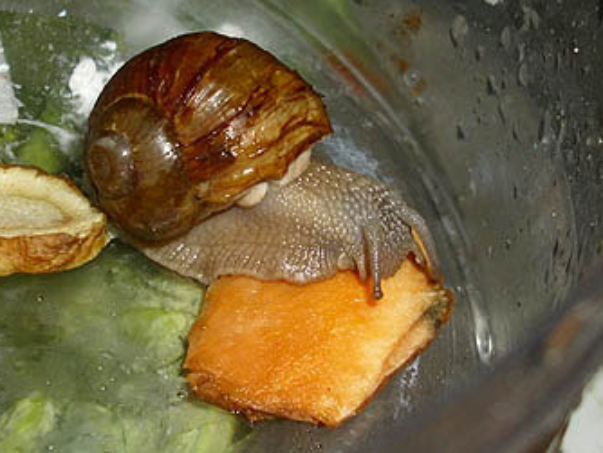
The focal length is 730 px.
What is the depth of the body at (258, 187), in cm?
14.1
